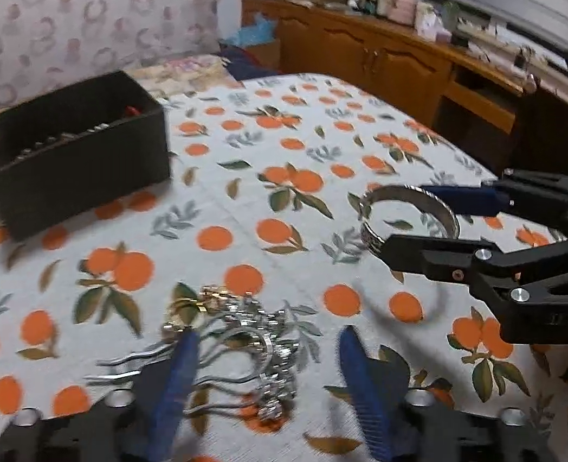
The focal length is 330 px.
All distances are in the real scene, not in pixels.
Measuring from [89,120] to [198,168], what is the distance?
13.2 centimetres

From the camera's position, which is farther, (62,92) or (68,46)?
(68,46)

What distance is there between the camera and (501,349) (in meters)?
0.159

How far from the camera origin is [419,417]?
68mm

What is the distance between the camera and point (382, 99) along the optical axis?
1405 mm

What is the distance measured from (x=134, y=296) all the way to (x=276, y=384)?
0.088 m

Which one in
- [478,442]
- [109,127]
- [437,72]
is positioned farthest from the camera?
[437,72]

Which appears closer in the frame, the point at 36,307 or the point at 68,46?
the point at 36,307

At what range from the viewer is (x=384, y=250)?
15.0 cm

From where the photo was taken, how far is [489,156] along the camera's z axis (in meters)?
1.371

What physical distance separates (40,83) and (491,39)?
2410 millimetres

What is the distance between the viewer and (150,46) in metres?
1.733

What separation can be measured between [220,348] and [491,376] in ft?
0.487

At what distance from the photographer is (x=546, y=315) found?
0.085 metres

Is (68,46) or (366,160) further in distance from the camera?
(68,46)

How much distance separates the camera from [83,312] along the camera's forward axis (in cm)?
15.0

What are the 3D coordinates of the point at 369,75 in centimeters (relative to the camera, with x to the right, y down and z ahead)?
(40.2, -72.7, 141.0)

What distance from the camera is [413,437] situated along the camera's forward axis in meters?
0.063

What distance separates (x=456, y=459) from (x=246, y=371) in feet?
0.352

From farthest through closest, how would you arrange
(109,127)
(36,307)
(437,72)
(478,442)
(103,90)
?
(437,72)
(103,90)
(109,127)
(36,307)
(478,442)

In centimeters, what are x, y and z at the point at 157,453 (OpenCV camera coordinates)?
(-3.0, 5.3, 6.3)

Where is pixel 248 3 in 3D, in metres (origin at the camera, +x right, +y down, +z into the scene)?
(-0.217, -1.523, 1.849)

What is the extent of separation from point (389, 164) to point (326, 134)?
0.068 metres
